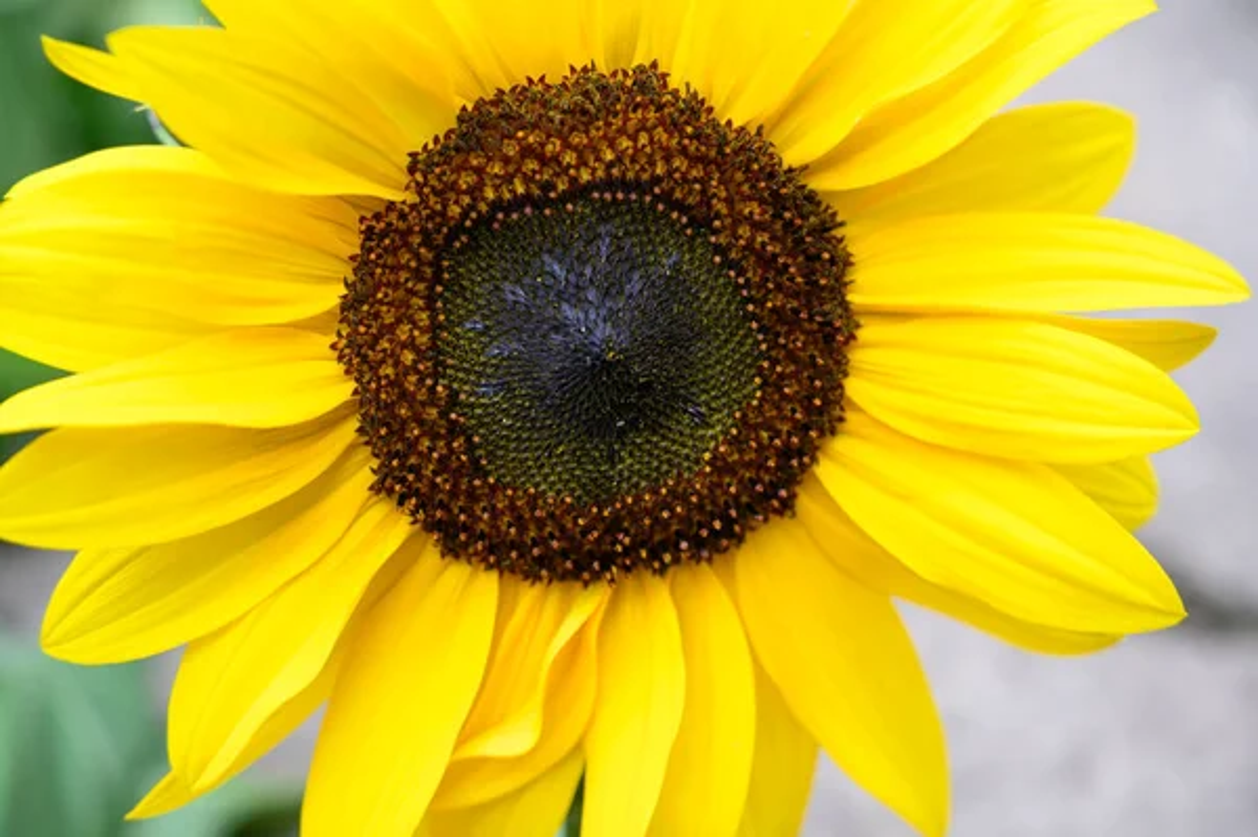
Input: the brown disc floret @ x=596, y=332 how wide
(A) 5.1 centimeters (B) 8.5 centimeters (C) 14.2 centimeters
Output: B
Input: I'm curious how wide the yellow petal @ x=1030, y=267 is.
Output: 1.5 centimeters
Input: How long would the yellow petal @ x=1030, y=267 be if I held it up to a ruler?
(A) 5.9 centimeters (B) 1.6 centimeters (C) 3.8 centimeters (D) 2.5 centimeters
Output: A
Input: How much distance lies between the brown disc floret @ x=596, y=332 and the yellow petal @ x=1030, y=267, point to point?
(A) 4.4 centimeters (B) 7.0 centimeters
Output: B
